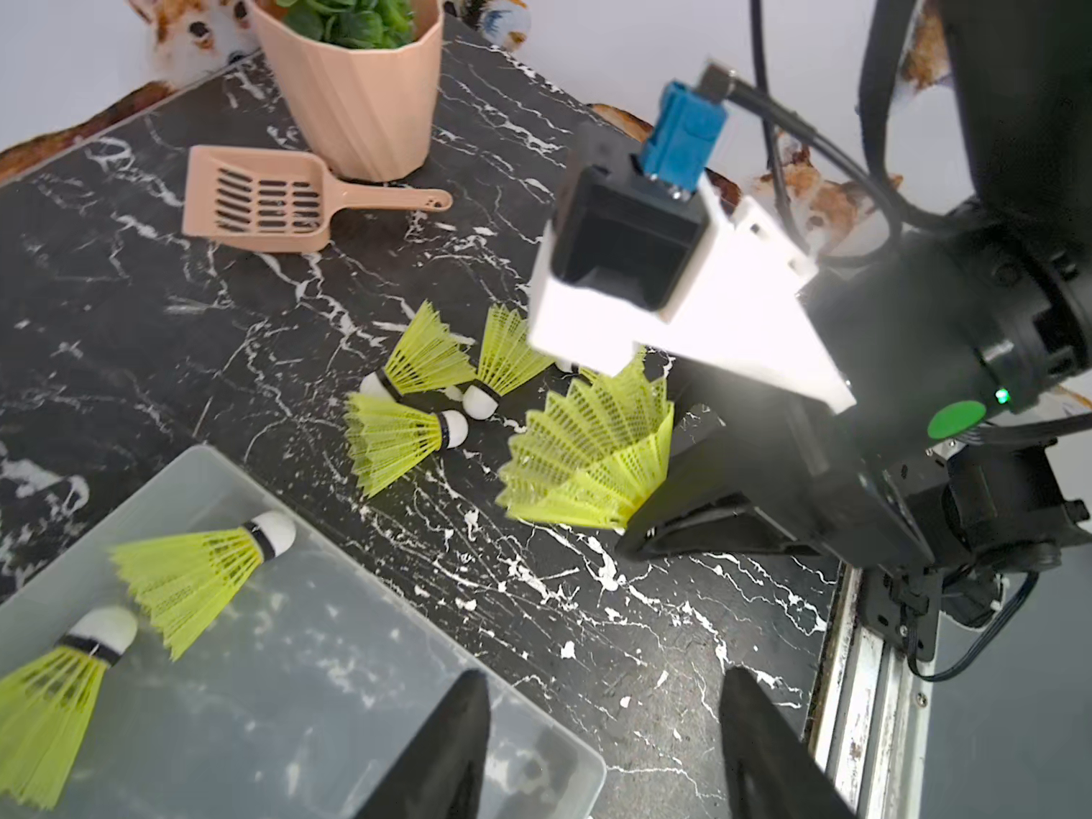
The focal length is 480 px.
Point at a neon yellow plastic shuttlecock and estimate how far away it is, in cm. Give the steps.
Location: (592, 451)
Endpoints: (523, 431), (669, 447)
Size in pixels = sqrt((669 - 523)^2 + (447 - 431)^2) = 147 px
True size: about 6.0 cm
Depth = focal length * true size / size in pixels = 480 * 6.0 / 147 = 19.6 cm
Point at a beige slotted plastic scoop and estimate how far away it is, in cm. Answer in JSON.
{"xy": [261, 202], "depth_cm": 40.3}
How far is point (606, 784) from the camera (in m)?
0.31
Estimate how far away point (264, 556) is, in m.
0.28
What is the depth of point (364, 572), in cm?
31.3
